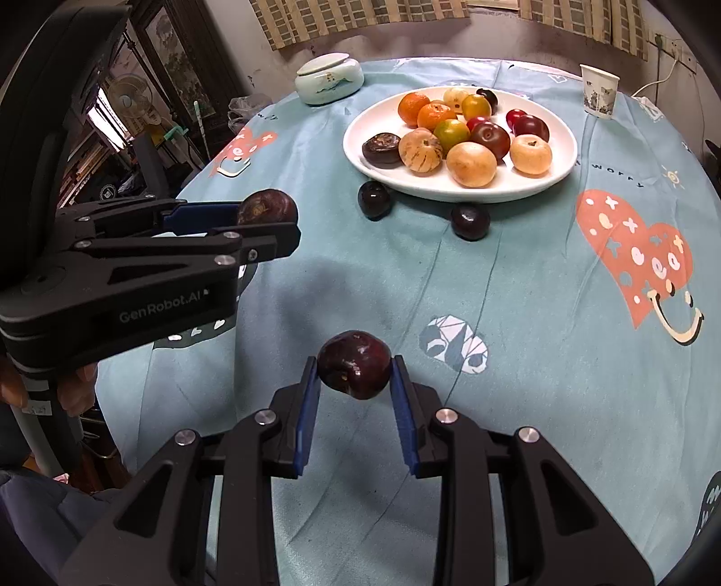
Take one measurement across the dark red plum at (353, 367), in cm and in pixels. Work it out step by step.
Physical span ≈ 2.9 cm
Edges: (343, 393), (368, 332)
Span in the image = sqrt((368 - 343)^2 + (393 - 332)^2) = 66 px
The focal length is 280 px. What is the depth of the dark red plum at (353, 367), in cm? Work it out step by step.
Depth = focal length * physical span / span in the image = 280 * 2.9 / 66 = 12.3 cm
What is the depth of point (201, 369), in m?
0.211
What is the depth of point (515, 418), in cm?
13.2
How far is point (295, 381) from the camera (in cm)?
18.3
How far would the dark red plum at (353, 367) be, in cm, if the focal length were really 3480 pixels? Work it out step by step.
Depth = focal length * physical span / span in the image = 3480 * 2.9 / 66 = 152.9 cm
